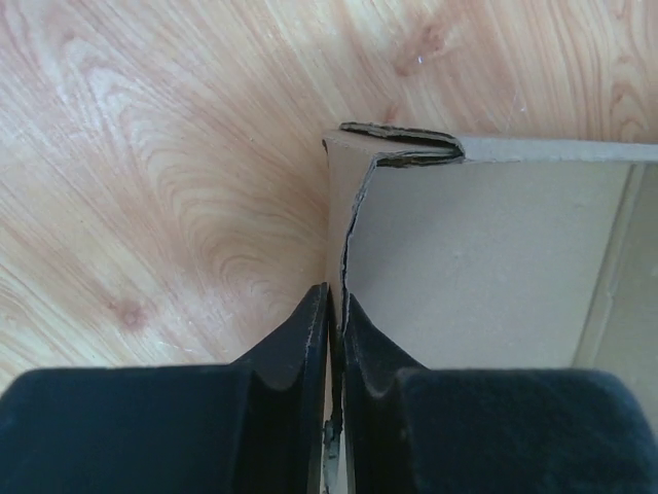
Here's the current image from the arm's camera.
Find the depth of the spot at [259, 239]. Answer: Approximately 7.0 inches.
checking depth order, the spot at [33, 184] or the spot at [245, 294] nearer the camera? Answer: The spot at [33, 184] is closer.
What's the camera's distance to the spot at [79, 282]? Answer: Maybe 6.4 inches.
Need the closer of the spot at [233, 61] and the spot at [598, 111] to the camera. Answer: the spot at [233, 61]
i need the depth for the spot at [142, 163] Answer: It's roughly 6.1 inches from the lens.
